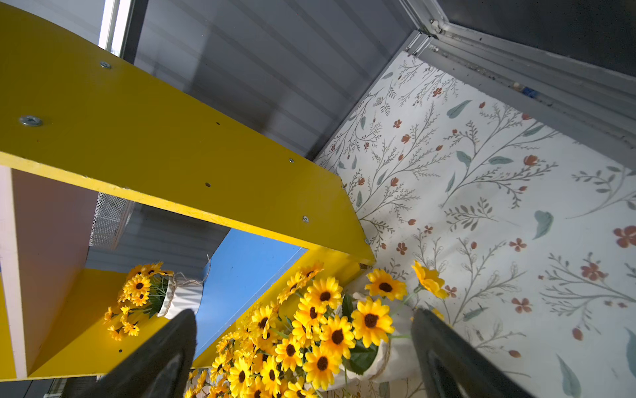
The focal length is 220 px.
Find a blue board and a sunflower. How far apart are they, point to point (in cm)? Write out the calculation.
Blue board: at (250, 260), depth ≈ 40.3 cm
Sunflower: at (372, 322), depth ≈ 19.7 cm
Difference across the image ≈ 16.1 cm
Depth difference = 40.3 - 19.7 = 20.6 cm
Straight-line distance = √(difference across the image² + depth difference²) = √(16.1² + 20.6²) = 26.1 cm
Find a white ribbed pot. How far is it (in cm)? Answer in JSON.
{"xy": [184, 292], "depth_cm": 54.4}
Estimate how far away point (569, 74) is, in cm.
26.0
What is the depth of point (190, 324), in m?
0.089
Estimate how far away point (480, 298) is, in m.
0.242
